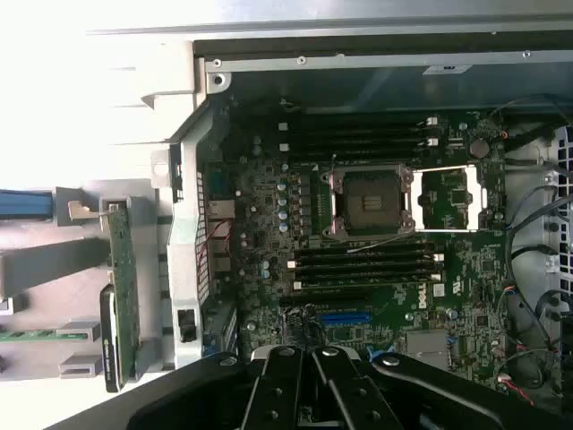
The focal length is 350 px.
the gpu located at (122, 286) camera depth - 309mm
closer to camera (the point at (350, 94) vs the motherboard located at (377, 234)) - The point at (350, 94)
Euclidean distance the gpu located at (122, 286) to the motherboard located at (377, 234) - 248mm
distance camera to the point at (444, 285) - 369mm
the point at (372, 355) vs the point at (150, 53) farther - The point at (372, 355)
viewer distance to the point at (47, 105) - 367mm
